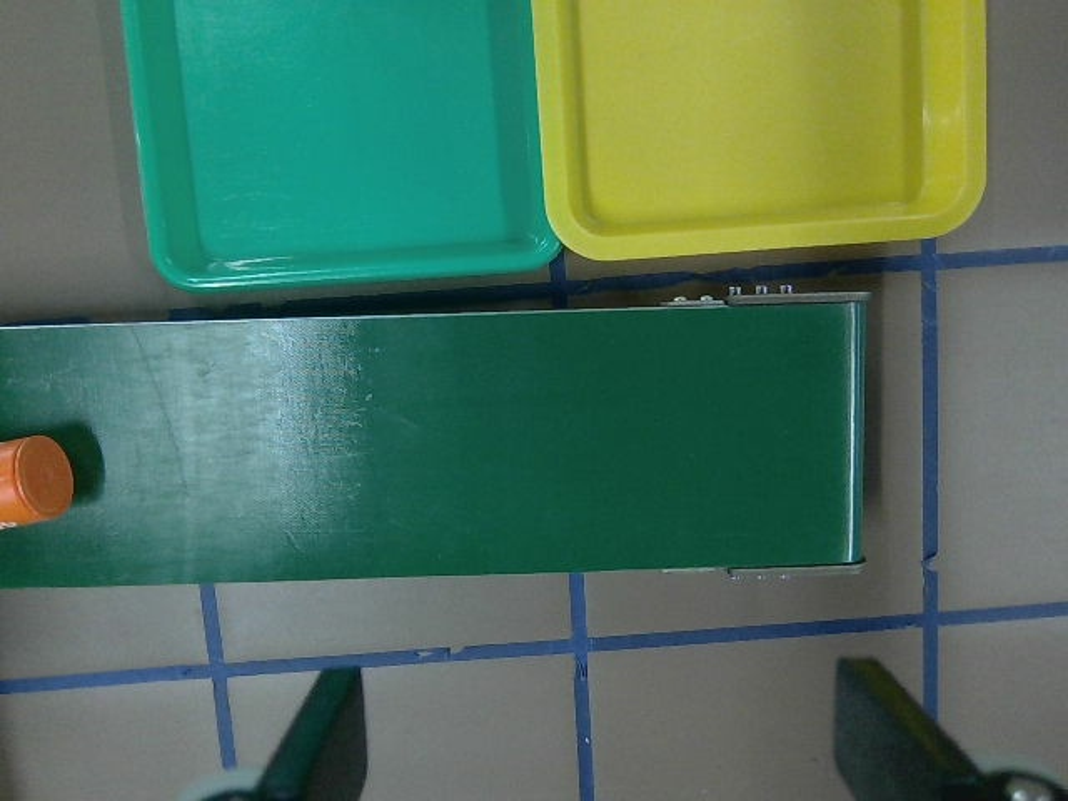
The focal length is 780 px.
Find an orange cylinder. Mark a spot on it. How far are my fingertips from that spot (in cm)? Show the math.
Where the fingertips would meet: at (594, 680), depth ≈ 16.0 cm
Orange cylinder: at (35, 466), depth ≈ 41.5 cm
Forward = object depth - fingertip depth = 41.5 - 16.0 = 25.5 cm
Right of the fingertips ≈ -28.1 cm
Down from the fingertips ≈ -2.2 cm
Distance = sqrt(forward^2 + right^2 + down^2) = sqrt(25.5^2 + (-28.1)^2 + (-2.2)^2) = 38.0 cm
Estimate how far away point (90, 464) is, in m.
0.44
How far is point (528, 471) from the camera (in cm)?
43.8
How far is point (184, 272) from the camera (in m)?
0.47
